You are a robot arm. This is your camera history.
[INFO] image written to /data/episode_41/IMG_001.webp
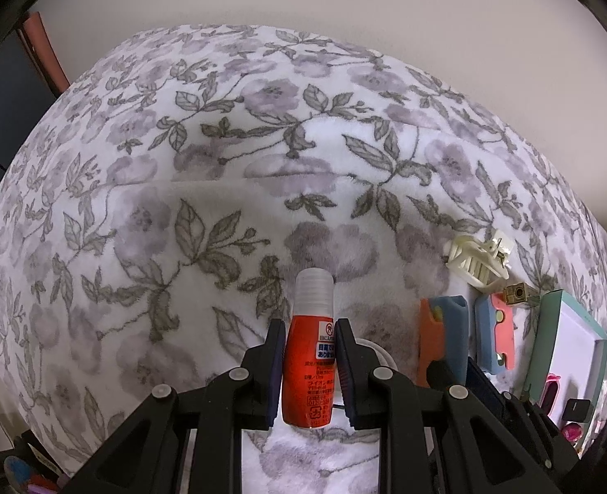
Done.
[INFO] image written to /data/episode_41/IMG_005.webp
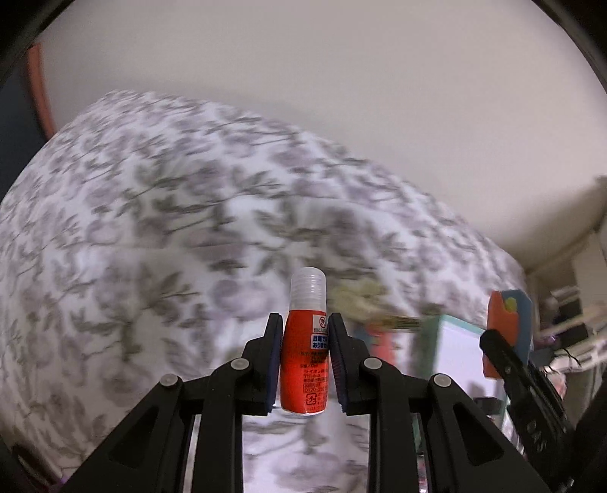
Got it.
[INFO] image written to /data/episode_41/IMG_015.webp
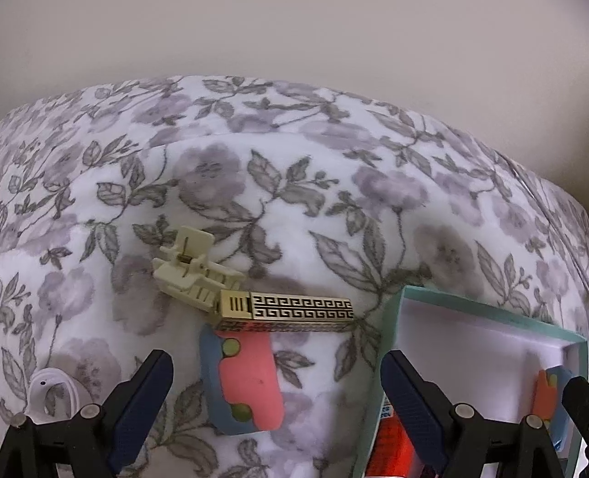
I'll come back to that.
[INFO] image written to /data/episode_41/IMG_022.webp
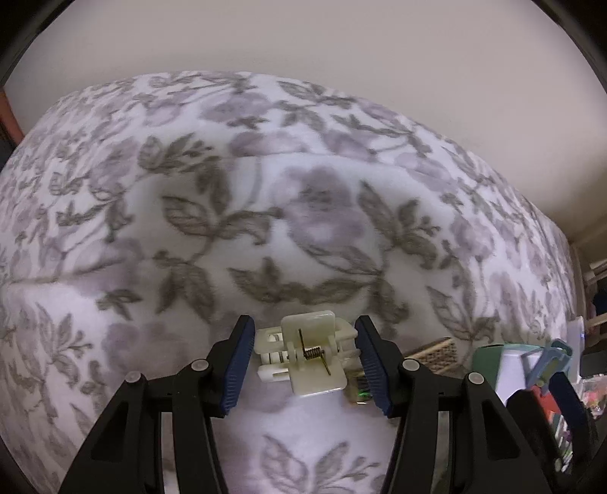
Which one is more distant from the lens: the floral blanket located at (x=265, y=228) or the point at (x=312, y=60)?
The point at (x=312, y=60).
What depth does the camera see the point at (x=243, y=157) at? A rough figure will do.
167 mm.
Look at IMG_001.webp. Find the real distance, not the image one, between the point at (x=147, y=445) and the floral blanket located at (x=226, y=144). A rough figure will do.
230 mm.
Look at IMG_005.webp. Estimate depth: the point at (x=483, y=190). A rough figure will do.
365 mm.
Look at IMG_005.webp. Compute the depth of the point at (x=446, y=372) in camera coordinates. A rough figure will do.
259 mm.
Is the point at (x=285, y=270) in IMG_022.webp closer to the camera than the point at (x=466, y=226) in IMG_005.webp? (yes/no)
Yes.
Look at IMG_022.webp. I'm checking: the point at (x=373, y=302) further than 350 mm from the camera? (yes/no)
No.
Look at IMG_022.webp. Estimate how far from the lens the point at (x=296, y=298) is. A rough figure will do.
141 mm.
